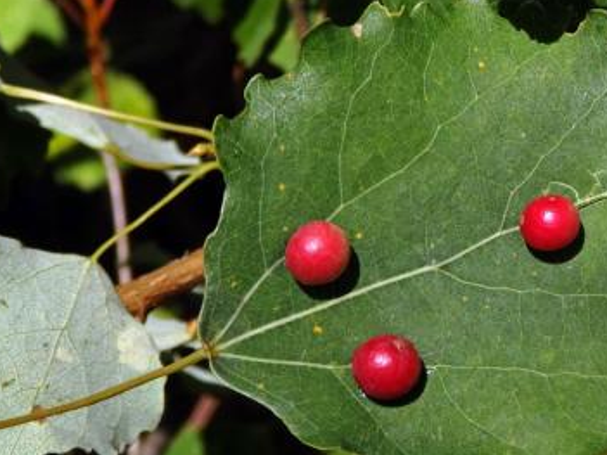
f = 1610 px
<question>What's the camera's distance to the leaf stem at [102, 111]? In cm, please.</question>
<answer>17.8cm</answer>
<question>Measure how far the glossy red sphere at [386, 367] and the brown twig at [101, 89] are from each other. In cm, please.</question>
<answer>8.2cm</answer>
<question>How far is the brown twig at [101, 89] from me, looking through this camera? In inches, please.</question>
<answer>8.5in</answer>
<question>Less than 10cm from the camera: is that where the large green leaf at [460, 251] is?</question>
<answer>no</answer>
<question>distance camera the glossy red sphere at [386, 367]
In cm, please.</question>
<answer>15.4cm</answer>
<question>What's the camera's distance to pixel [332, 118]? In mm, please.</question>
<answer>159mm</answer>
